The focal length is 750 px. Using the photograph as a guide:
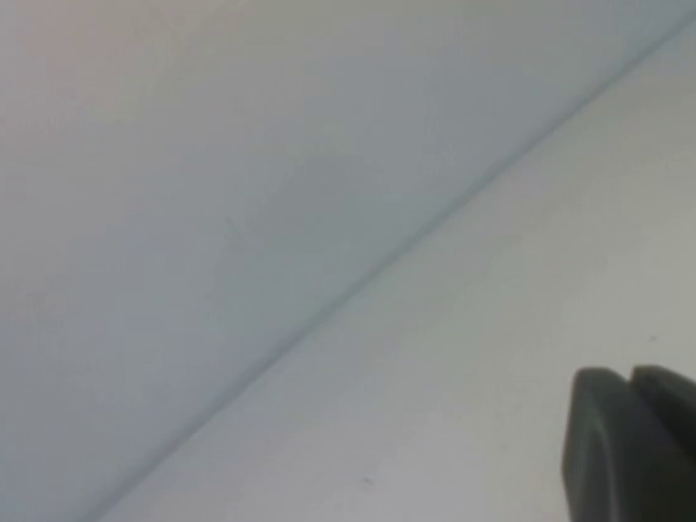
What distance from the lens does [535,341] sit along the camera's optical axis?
20.43 inches

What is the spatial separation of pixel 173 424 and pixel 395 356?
0.985 ft

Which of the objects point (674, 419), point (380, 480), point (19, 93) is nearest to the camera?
point (674, 419)

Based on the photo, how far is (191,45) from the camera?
2.248 ft

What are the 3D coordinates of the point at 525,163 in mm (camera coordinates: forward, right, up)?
(788, 184, 101)

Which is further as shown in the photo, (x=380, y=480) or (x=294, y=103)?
(x=294, y=103)

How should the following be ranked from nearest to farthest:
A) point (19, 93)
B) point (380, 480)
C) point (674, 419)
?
point (674, 419), point (380, 480), point (19, 93)

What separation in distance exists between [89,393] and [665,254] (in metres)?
0.57

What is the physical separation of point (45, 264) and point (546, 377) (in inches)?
19.00

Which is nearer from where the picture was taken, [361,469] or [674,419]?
[674,419]

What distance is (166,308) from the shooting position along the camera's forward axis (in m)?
0.76

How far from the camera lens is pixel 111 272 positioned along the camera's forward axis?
736 millimetres

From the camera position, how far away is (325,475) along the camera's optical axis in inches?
22.72

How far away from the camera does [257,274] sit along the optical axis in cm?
77.1

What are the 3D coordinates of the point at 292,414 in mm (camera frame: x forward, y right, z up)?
(706, -53, -146)

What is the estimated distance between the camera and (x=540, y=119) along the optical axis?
79.5 cm

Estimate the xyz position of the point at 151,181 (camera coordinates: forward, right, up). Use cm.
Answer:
(71.6, -18.5, 7.5)

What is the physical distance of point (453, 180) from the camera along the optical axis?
2.612 ft

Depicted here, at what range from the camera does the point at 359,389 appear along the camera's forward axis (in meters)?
0.65

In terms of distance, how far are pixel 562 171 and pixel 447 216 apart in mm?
140

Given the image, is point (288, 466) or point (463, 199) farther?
point (463, 199)

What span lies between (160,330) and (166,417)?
0.344ft

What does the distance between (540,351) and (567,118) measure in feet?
1.22
